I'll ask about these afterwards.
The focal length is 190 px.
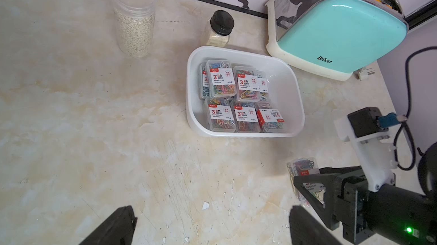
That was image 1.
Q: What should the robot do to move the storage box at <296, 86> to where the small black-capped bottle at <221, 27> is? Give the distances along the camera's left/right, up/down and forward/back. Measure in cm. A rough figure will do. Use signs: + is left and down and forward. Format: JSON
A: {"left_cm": 17, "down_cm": -9, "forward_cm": -8}
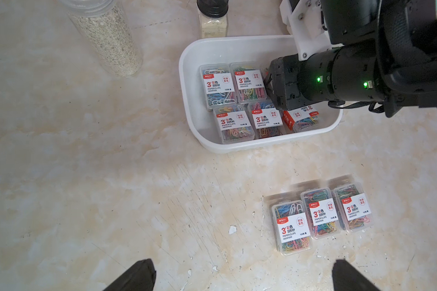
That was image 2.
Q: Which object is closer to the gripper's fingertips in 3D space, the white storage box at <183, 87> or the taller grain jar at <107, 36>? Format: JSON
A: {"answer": "white storage box"}
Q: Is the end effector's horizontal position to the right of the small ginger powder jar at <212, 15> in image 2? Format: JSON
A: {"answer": true}
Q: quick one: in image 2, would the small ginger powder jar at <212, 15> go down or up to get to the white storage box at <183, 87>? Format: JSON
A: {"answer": "down"}
